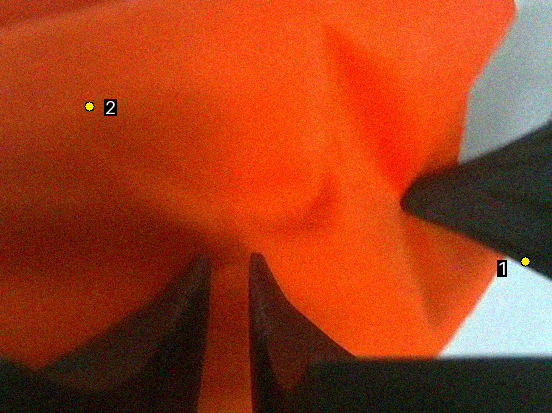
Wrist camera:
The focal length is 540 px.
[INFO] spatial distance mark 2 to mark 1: 7.3 inches.
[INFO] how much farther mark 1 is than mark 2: 4.0 inches.
